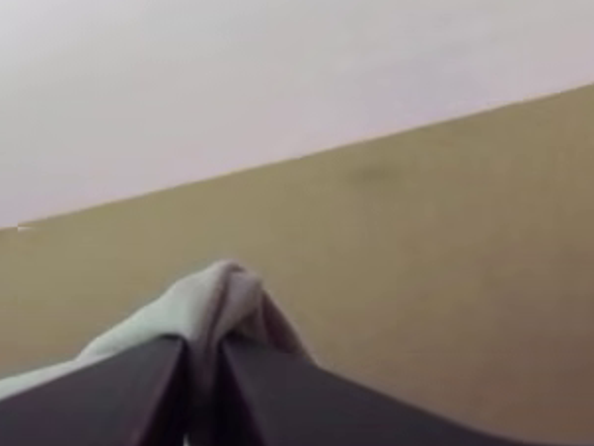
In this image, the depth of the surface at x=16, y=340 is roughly 40.1cm.
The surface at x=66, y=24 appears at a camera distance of 42.6cm.
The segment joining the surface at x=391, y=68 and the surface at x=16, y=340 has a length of 30.5cm.
